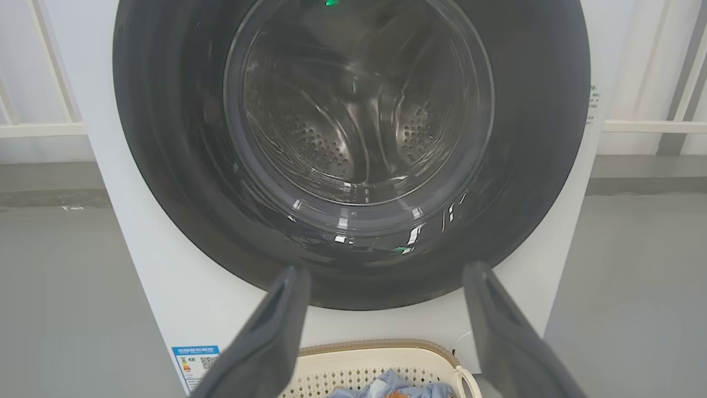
**Question:** Which is nearer in depth, the point at (x=423, y=253) or the point at (x=62, y=117)?
**Answer:** the point at (x=423, y=253)

**Question:** Given the point at (x=667, y=111) and the point at (x=107, y=261), return the one farther from the camera.
**Answer:** the point at (x=667, y=111)

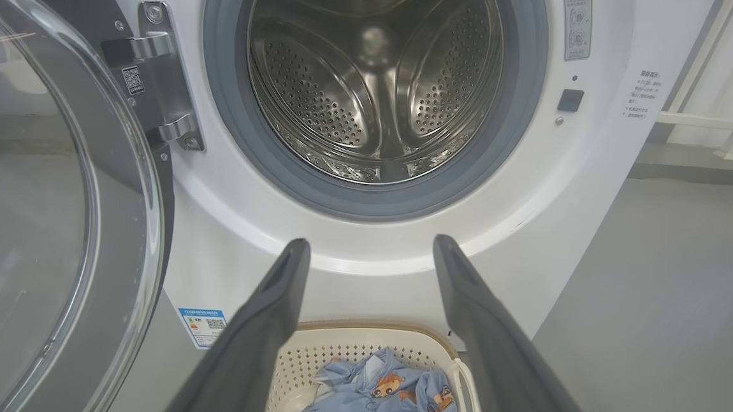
**Question:** Which is nearer in depth, the hinge at (x=157, y=77) or the point at (x=345, y=359)?
**Answer:** the hinge at (x=157, y=77)

**Question:** Given the point at (x=294, y=379) and the point at (x=505, y=221), return the one farther from the camera.
**Answer:** the point at (x=294, y=379)

